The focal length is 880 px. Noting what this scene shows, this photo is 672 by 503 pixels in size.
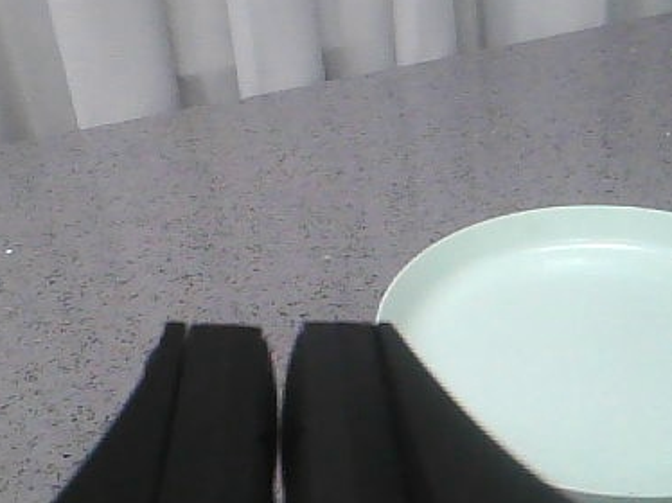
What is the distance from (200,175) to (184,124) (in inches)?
3.62

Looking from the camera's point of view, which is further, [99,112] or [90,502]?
[99,112]

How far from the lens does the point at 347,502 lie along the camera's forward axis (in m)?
0.084

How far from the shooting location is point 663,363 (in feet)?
1.217

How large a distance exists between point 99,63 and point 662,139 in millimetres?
406

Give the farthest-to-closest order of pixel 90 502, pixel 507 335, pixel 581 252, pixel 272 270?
pixel 272 270, pixel 581 252, pixel 507 335, pixel 90 502

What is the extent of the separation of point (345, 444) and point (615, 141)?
19.38 inches

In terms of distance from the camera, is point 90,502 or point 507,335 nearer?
point 90,502

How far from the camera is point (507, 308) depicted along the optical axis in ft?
1.357

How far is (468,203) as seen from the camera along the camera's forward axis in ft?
1.656

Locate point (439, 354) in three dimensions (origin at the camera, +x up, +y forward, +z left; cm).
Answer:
(-4.5, 39.2, -4.5)

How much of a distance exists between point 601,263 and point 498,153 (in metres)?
0.139

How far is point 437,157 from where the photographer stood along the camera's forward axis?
55.9 cm

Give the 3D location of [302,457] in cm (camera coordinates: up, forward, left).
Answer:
(-2.1, 9.0, 0.3)

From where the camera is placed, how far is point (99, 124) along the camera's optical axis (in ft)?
2.255

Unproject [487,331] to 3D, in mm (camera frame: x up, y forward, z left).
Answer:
(-35, 402, -67)

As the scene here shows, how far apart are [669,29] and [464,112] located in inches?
7.87

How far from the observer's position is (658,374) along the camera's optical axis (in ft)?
1.199

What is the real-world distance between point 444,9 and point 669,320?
38.4cm

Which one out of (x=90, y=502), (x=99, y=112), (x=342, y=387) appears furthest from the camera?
(x=99, y=112)

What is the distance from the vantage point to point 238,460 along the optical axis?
87mm

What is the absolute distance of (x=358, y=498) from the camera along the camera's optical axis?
8.5 cm

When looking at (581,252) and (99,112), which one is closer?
(581,252)
